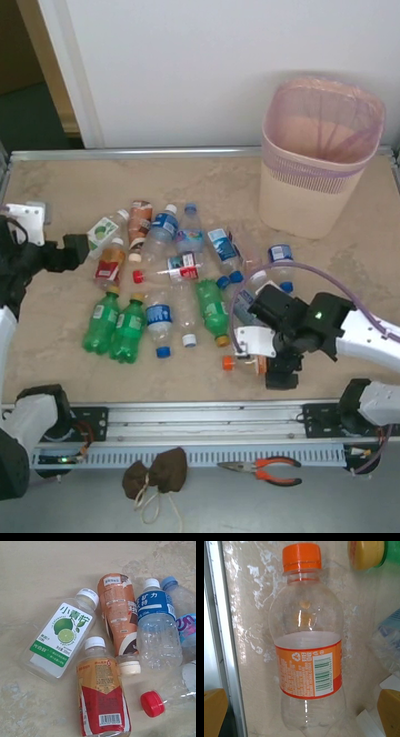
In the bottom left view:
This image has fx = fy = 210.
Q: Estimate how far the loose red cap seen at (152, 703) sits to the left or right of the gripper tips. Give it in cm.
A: right by 7.7 centimetres
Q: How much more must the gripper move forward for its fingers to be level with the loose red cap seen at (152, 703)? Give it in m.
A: 0.132 metres
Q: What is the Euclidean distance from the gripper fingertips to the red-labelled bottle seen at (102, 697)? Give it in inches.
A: 6.6 inches
